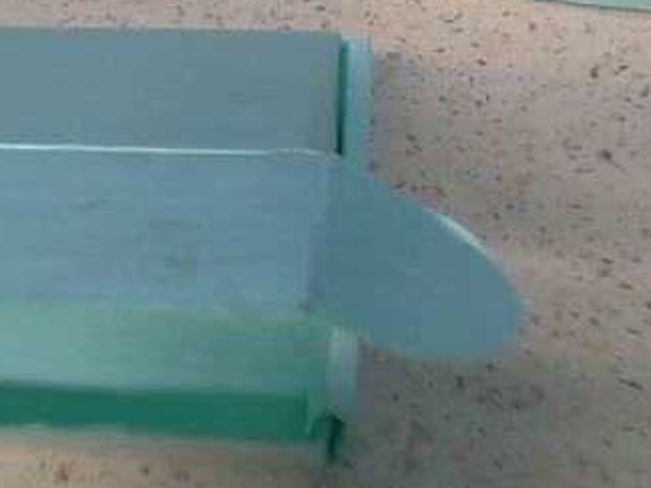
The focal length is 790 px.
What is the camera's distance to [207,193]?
100 mm

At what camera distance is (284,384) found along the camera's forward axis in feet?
0.666

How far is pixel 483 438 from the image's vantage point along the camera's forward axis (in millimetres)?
197

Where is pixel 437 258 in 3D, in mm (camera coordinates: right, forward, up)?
(14, 105, -2)

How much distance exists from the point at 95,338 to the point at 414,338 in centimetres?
13.8

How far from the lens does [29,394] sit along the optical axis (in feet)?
0.666

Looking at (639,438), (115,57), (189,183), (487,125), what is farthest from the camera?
(487,125)

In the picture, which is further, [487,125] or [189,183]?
[487,125]

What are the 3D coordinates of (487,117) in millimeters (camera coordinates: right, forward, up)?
(49, 241, 39)

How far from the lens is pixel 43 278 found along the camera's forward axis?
0.086 meters

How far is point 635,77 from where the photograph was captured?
0.810 ft

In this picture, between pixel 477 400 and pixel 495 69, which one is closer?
pixel 477 400

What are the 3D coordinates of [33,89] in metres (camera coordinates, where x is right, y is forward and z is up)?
(-0.056, 0.146, 0.030)

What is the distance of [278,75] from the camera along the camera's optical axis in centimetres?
16.6

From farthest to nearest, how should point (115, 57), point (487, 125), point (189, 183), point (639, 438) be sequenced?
point (487, 125) → point (639, 438) → point (115, 57) → point (189, 183)

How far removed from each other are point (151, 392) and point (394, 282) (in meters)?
0.124

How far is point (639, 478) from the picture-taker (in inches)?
7.56

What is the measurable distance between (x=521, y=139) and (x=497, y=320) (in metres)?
0.143

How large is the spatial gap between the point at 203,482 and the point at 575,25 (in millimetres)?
182

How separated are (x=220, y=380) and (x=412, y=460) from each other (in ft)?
0.170

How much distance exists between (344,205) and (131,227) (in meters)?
0.027

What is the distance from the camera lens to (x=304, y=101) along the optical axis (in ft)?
0.497
